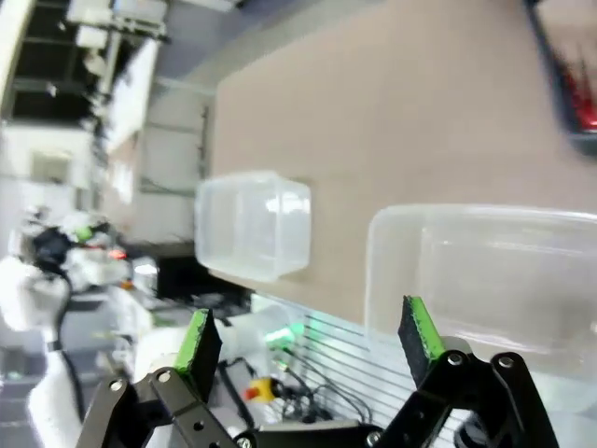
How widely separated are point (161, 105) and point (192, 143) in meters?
0.450

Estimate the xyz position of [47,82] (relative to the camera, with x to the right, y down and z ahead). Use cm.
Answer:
(-341.9, -202.5, 336.7)

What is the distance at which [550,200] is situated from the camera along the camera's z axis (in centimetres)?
34.4

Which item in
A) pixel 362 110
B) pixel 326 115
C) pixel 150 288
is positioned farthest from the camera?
pixel 150 288

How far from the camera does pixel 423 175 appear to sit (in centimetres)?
48.8

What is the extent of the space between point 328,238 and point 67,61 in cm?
492.6

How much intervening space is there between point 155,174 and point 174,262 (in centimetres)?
112.3

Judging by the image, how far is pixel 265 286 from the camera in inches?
31.13

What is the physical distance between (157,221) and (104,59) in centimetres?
282.0

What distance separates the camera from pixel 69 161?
12.603 ft

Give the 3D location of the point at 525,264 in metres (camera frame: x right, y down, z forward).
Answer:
(0.295, 0.043, 0.371)

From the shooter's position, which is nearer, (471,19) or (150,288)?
(471,19)

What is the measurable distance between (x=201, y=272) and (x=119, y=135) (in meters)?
1.327

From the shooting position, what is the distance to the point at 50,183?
3.740m

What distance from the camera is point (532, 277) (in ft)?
1.192

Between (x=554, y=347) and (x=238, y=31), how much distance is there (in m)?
2.931

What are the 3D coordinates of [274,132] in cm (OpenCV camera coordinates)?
(-5.6, -23.1, 76.4)

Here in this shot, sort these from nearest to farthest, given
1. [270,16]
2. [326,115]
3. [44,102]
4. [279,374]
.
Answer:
[326,115]
[279,374]
[270,16]
[44,102]

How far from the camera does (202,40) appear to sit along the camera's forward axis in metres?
2.969

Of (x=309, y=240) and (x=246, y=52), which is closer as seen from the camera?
(x=309, y=240)

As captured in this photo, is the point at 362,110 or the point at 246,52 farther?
the point at 246,52

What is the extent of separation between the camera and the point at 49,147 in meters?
3.626

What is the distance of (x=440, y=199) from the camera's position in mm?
468
